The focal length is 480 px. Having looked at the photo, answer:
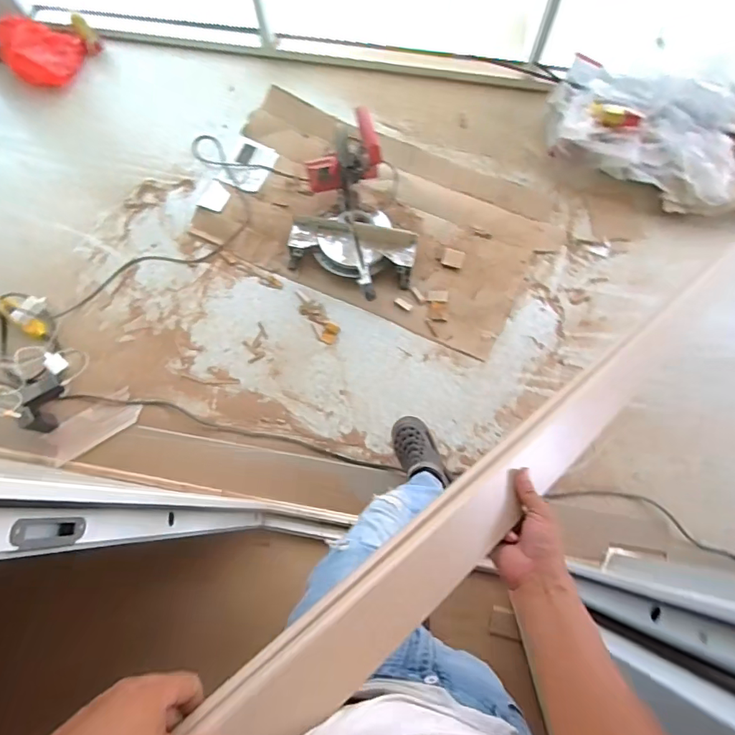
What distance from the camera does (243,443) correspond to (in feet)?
4.988

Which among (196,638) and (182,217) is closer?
(196,638)

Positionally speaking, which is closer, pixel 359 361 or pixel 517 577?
pixel 517 577

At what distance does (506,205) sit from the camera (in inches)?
65.91

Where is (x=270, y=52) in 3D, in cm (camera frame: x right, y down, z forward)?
(-35.8, -115.7, 175.0)

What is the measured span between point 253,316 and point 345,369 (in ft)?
1.167

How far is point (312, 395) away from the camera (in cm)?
154.4

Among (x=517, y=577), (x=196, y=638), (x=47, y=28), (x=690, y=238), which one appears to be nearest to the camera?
(x=517, y=577)

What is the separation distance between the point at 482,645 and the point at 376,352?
0.896 meters

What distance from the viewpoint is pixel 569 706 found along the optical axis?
0.436m

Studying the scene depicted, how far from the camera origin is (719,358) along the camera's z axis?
4.524 feet

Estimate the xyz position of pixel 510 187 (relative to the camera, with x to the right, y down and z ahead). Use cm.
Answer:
(49.4, -62.4, 164.6)

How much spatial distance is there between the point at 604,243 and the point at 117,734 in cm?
166.6

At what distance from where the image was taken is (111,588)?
1191 mm

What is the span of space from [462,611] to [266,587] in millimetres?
564

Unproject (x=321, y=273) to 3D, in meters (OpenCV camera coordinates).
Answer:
(-0.155, -0.314, 1.586)

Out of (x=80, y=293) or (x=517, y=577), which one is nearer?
(x=517, y=577)

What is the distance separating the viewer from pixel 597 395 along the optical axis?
2.414 feet

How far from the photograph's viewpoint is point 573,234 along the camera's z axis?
1.588 metres

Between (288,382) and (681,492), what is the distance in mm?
1241

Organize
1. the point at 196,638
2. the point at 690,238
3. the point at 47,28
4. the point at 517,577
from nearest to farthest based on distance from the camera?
the point at 517,577, the point at 196,638, the point at 690,238, the point at 47,28

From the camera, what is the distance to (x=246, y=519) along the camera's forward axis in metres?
1.334

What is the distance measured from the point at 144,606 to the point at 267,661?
3.290 ft
